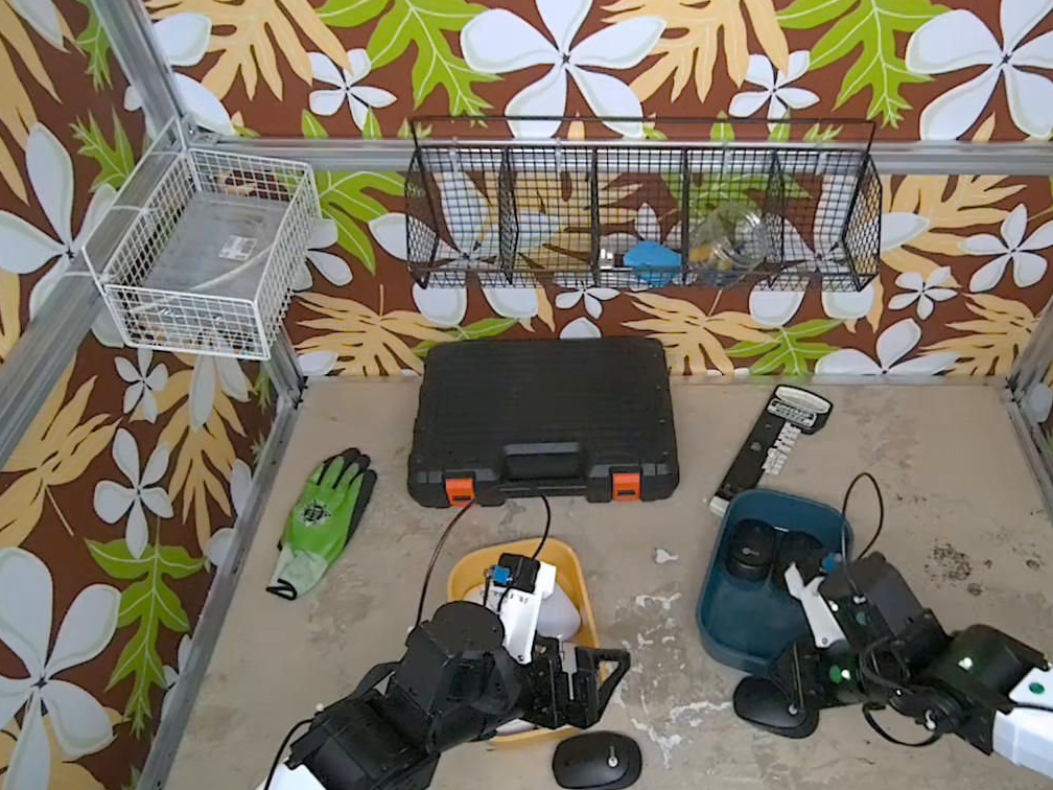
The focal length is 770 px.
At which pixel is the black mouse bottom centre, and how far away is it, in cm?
(582, 761), 83.8 cm
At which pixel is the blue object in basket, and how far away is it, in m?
(658, 264), 0.949 m
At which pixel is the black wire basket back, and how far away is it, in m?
(525, 203), 0.992 m
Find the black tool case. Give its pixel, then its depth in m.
(515, 416), 1.107 m
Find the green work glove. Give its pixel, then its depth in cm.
(324, 514), 104.1 cm
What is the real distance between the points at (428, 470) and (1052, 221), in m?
0.909
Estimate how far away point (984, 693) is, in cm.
54.8
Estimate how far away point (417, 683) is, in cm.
56.1
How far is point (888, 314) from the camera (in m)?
1.173
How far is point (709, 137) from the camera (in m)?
0.946
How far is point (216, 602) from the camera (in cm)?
103.1
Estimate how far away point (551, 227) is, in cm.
101.0
